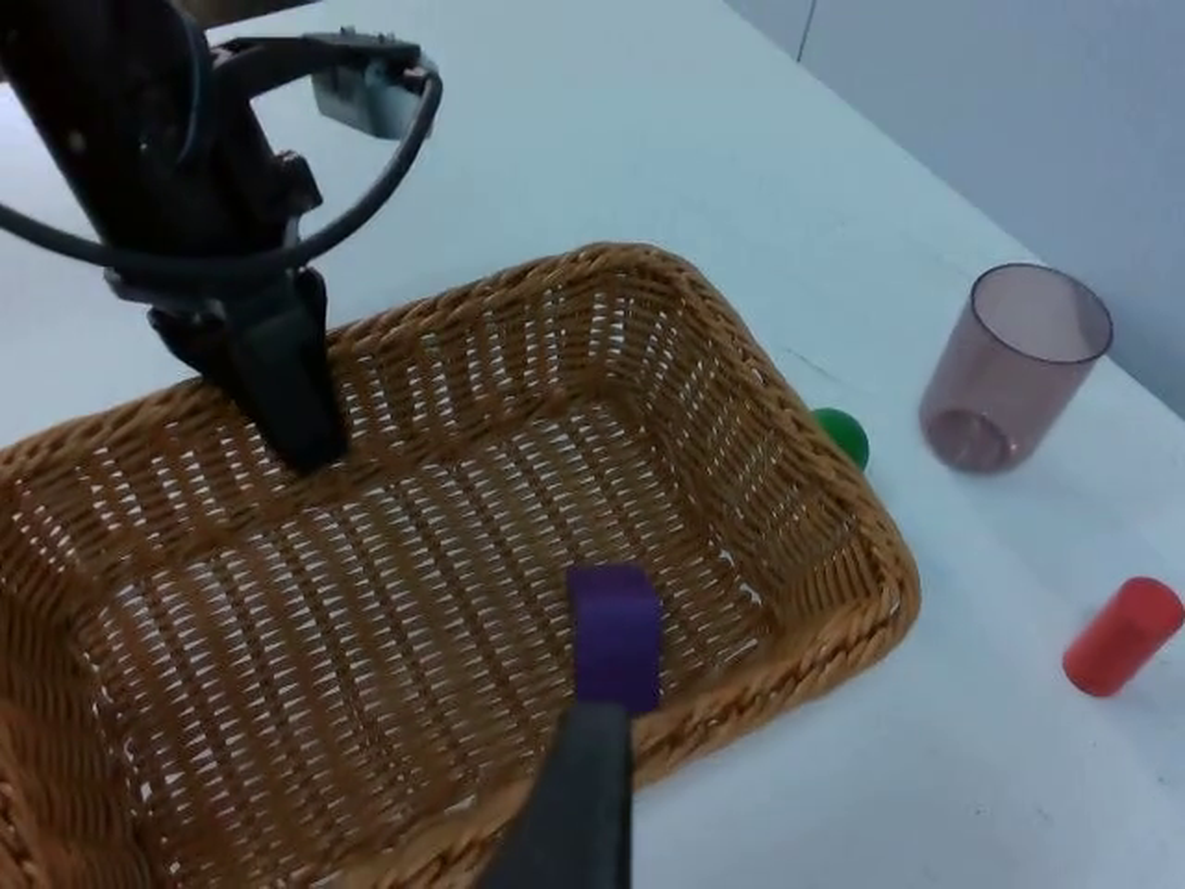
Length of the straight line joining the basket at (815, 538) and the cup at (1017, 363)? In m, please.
0.164 meters
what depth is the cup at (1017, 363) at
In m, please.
0.551 meters
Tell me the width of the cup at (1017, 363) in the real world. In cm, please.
6.7 centimeters
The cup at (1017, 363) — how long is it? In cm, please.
11.3 centimeters
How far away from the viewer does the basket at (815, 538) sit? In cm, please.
46.4 centimeters
